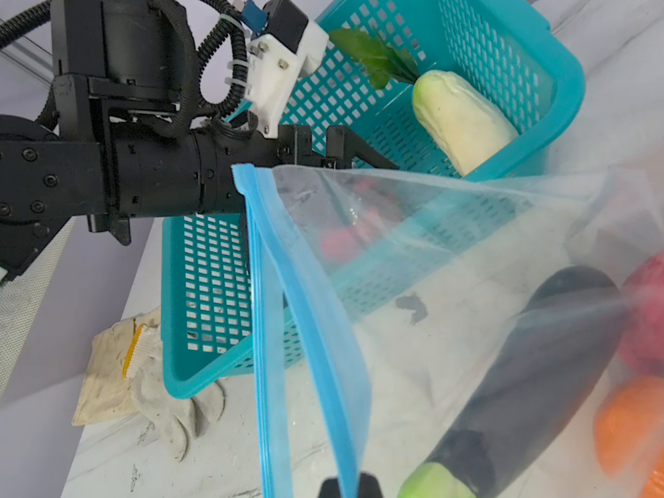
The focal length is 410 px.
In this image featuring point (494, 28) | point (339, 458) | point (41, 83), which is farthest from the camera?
point (41, 83)

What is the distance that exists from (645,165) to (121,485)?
608 mm

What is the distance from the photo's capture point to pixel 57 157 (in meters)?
0.206

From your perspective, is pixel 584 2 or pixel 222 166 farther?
pixel 584 2

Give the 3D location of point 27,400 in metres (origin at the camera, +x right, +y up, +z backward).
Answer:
(-0.441, -0.208, -0.607)

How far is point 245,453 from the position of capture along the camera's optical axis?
394 millimetres

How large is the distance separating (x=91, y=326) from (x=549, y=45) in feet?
2.340

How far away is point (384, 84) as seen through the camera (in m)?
0.433

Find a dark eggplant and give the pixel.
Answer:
(528, 370)

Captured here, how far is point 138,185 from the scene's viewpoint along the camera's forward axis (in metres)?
0.241

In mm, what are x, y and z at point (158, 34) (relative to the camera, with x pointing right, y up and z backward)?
(-96, 111, -236)

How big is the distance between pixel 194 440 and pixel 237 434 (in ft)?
0.231

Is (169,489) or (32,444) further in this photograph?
(32,444)

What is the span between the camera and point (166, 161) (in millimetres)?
250

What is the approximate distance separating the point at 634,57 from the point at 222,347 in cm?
39.5

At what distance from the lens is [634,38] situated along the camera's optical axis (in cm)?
30.7

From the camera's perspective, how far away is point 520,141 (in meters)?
0.216

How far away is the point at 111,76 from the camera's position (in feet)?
0.754
